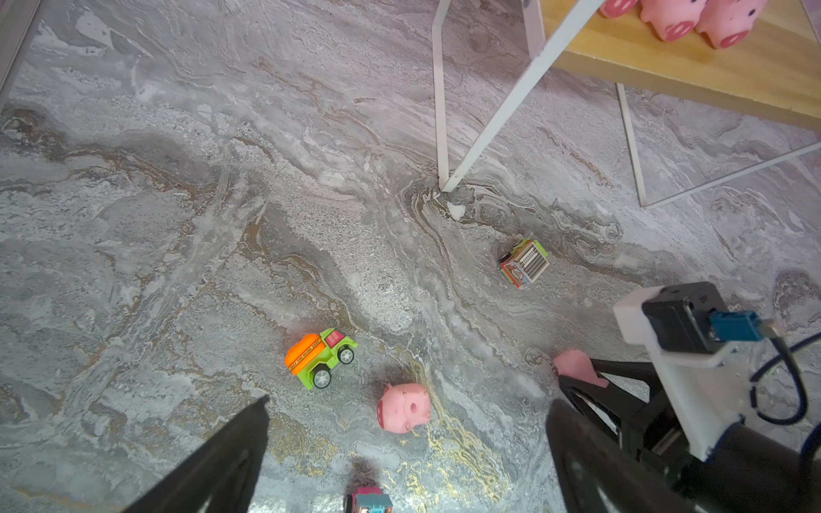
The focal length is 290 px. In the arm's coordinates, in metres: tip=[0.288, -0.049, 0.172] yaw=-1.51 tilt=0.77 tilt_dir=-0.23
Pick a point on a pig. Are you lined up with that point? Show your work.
Pig: at (403, 408)
Spot straight below the gripper: (356, 366)
Error right in the picture: about 0.033 m
Error up in the picture: about -0.027 m
Picture right, in the arm's axes = (cos(yaw), sin(yaw)) = (cos(-1.51), sin(-1.51)) = (0.061, -0.998)
Picture up, in the arm's axes = (-sin(yaw), cos(yaw)) = (0.998, 0.061)
Move = error right * picture right + error up * picture up = 0.033 * (0.061, -0.998) + (-0.027) * (0.998, 0.061) = (-0.025, -0.035) m
Goal = tip + move = (0.288, -0.049) + (-0.025, -0.035) = (0.263, -0.084) m
Distance to move = sqrt((-0.025)^2 + (-0.035)^2) = 0.043 m
Lined up (within 0.02 m)? 0.043 >= 0.02, so no
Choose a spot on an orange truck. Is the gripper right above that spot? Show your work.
Orange truck: at (317, 353)
Spot straight below the gripper: (356, 366)
Error right in the picture: about -0.032 m
Error up in the picture: about 0.011 m
Picture right, in the arm's axes = (cos(yaw), sin(yaw)) = (cos(-1.51), sin(-1.51)) = (0.061, -0.998)
Picture up, in the arm's axes = (-sin(yaw), cos(yaw)) = (0.998, 0.061)
Move = error right * picture right + error up * picture up = -0.032 * (0.061, -0.998) + 0.011 * (0.998, 0.061) = (0.009, 0.033) m
Goal = tip + move = (0.288, -0.049) + (0.009, 0.033) = (0.297, -0.016) m
Distance to move = sqrt(0.009^2 + 0.033^2) = 0.034 m
Lined up (within 0.02 m)? 0.034 >= 0.02, so no
